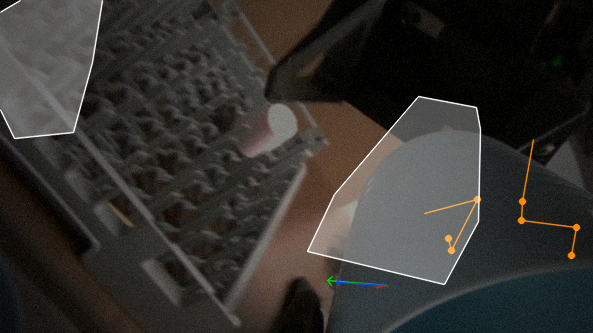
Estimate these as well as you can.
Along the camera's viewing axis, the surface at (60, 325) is 0.40 metres out.
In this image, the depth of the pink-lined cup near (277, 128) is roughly 0.65 metres.
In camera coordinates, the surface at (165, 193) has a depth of 0.54 metres.
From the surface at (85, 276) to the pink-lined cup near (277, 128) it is 0.33 metres.
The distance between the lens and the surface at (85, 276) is 0.44 metres.
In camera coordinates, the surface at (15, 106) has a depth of 0.39 metres.
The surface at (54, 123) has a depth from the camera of 0.39 metres.
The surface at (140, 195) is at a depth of 0.52 metres.
